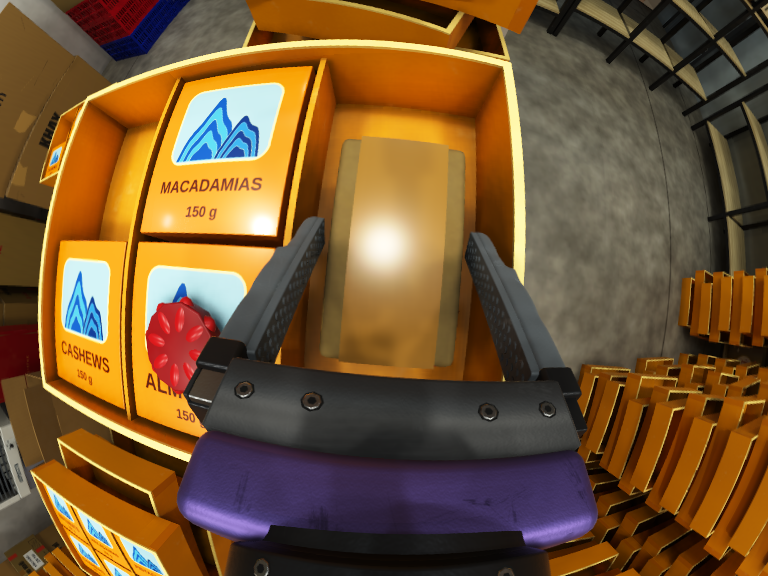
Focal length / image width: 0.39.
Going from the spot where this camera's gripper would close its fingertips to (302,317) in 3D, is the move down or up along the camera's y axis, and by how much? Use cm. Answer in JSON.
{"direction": "down", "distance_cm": 4.9}

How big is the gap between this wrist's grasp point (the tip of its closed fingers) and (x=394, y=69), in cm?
12.8

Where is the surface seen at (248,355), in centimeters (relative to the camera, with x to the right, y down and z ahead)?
(-3.9, 2.0, 7.9)

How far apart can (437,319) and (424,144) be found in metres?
0.095

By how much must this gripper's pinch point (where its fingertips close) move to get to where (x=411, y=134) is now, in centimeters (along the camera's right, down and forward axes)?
(1.5, -9.7, 5.8)

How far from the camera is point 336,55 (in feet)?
0.531

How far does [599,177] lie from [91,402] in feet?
5.879

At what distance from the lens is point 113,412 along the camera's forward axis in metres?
0.152

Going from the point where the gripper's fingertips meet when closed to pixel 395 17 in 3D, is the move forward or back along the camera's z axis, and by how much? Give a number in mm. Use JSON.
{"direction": "forward", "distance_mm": 68}

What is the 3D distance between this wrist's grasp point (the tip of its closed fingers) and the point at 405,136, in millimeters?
112

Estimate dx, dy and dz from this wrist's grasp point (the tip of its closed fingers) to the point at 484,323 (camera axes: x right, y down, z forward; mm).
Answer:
(58, 52, 21)

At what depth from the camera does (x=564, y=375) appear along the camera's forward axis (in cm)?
7.7

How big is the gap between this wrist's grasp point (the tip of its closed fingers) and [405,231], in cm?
1.7

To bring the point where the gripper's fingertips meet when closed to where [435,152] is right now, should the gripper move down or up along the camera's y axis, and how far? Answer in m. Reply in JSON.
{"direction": "up", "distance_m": 0.045}

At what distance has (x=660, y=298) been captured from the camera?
1155 mm

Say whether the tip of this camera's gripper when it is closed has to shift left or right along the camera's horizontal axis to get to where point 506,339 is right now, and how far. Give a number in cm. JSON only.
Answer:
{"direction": "right", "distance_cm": 3.7}

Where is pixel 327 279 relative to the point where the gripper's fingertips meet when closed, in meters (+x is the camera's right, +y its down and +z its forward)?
(-0.035, 0.024, -0.018)

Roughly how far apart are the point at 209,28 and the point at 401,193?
2182mm

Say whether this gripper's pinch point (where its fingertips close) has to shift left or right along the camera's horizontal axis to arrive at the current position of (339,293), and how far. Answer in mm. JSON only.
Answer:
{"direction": "left", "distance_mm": 29}

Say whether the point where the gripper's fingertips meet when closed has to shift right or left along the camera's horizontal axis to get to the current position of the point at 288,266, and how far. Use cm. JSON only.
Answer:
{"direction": "left", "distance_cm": 4.5}
